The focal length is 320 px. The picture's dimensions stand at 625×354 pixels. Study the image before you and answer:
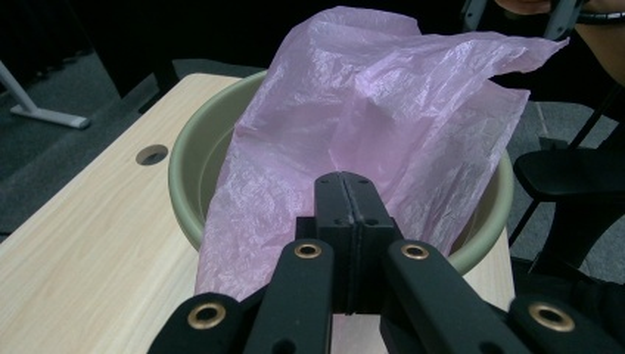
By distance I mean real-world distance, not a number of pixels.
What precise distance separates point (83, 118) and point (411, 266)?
6.632ft

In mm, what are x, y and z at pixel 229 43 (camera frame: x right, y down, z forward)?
(-427, -693, 1661)

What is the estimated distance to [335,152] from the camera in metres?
0.167

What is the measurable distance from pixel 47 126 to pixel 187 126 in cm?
198.5

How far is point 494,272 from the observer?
0.351 meters

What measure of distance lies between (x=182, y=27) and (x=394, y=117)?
182.3 centimetres

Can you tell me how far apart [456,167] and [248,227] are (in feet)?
0.329

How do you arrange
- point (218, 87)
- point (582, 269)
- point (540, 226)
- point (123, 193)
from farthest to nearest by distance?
point (540, 226), point (582, 269), point (218, 87), point (123, 193)

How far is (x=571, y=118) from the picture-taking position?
5.179 feet

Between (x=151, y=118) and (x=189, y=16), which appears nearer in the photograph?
(x=151, y=118)

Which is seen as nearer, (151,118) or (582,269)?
(151,118)

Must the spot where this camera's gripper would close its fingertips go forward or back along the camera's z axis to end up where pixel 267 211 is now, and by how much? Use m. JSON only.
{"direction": "forward", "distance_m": 0.035}

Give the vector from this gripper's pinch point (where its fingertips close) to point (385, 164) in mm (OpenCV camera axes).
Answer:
(27, -13, 47)

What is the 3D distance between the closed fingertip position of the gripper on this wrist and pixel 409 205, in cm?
5.0

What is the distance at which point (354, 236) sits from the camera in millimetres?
82

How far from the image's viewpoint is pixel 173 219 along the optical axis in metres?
0.416

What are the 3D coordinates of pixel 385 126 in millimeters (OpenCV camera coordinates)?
(37, -25, 157)

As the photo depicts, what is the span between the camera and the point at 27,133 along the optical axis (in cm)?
165.7

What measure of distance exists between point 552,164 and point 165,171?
1.881 ft

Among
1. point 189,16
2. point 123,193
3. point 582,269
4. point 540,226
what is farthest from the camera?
point 189,16

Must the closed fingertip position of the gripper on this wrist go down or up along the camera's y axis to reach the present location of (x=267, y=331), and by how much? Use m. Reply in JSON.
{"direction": "down", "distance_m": 0.018}

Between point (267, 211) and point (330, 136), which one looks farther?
point (330, 136)

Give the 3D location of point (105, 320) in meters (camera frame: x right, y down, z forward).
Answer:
(-0.213, 0.150, 0.328)

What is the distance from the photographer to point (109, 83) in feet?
6.507

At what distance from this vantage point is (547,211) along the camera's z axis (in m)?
1.218

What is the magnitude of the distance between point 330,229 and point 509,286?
34.5 centimetres

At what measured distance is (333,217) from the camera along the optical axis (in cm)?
8.6
